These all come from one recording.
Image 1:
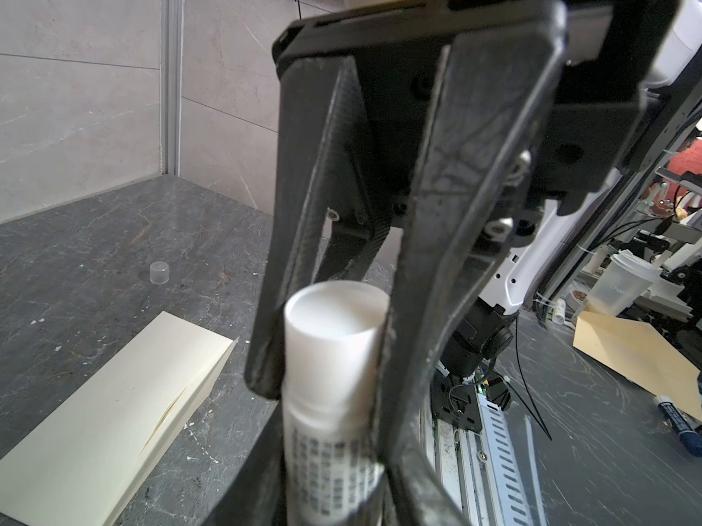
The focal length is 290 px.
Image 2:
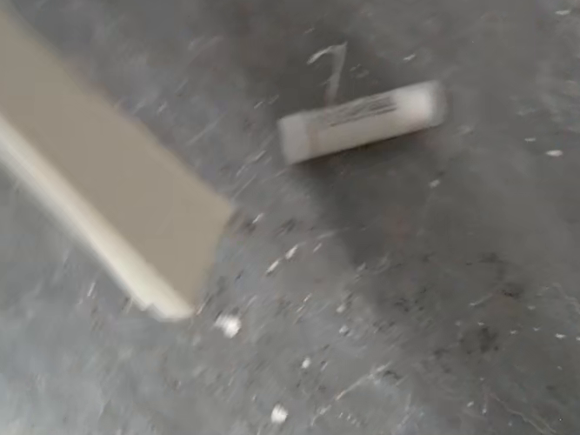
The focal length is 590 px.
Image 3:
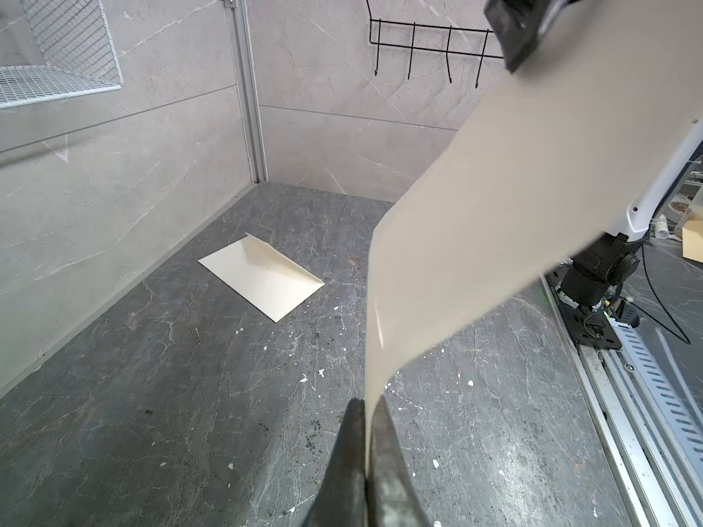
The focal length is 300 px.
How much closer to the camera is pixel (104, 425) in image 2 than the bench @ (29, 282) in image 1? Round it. 0.08 m.
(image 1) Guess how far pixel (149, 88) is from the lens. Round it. 0.64 m.
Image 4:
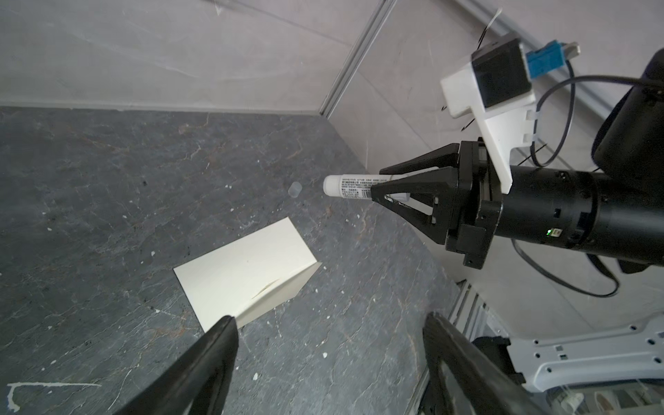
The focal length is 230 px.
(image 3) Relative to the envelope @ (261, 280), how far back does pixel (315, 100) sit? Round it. 0.20 m.
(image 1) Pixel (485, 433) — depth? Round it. 0.43 m.
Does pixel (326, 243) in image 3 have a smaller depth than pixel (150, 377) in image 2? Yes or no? No.
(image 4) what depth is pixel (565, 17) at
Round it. 0.47 m.
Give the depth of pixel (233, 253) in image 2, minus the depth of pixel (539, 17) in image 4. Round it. -0.17 m.
